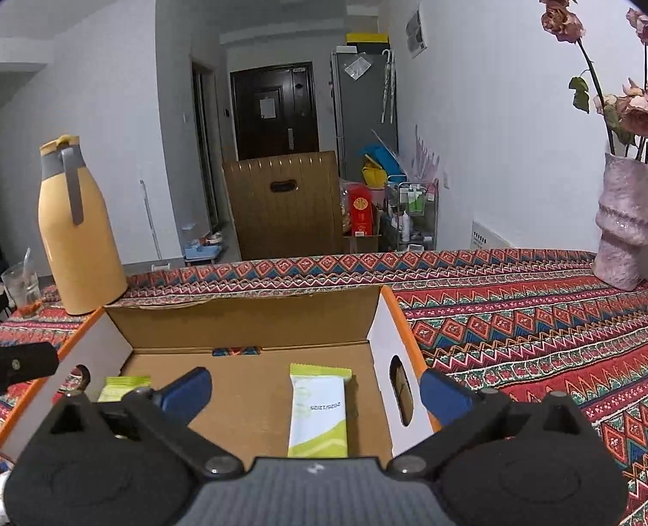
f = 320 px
Question: distance from camera to point 278,103 (metres)?
Answer: About 4.233 m.

Question: From this vantage point, how far off is point 453,371 (metres)?
Answer: 0.287 m or so.

Question: Tell me the distance between the camera and point 138,218. Report lengths in metres.
Answer: Close to 2.520 m.

